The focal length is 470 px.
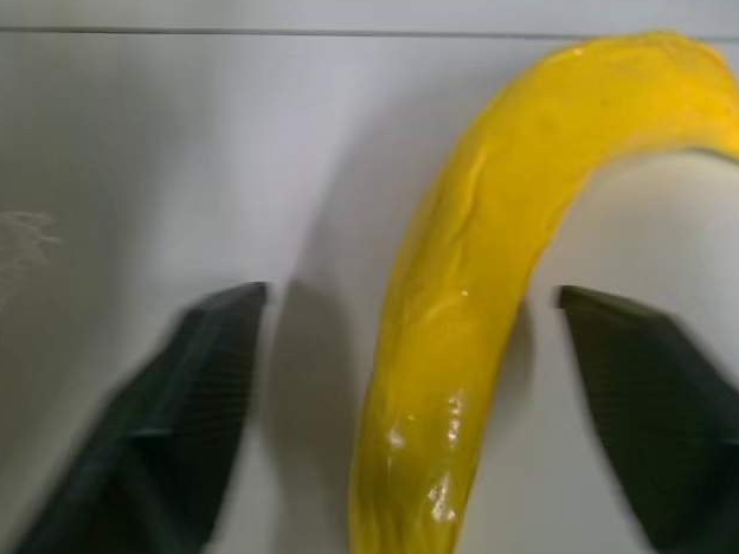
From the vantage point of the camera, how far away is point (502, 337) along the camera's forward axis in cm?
8.0

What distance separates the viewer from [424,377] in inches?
2.95

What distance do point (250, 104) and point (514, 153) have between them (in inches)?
3.17

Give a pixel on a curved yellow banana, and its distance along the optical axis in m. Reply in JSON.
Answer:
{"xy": [492, 289], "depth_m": 0.080}

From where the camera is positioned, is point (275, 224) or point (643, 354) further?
point (275, 224)

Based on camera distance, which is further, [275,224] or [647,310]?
[275,224]

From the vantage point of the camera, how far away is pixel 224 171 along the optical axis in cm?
12.1

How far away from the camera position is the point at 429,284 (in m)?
0.078

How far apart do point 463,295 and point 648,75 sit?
0.215ft

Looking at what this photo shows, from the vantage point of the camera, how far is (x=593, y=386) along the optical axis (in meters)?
0.084

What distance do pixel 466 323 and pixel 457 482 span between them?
2.5cm

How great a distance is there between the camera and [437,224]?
0.081 meters

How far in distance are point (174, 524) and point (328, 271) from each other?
0.062 metres

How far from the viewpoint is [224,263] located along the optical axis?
11.0cm

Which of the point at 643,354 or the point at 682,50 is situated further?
the point at 682,50

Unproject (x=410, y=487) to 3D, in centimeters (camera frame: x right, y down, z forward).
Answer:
(0.6, 3.3, 7.2)

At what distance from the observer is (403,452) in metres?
0.073

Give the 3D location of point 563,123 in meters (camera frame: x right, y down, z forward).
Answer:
(0.037, -0.030, 0.089)
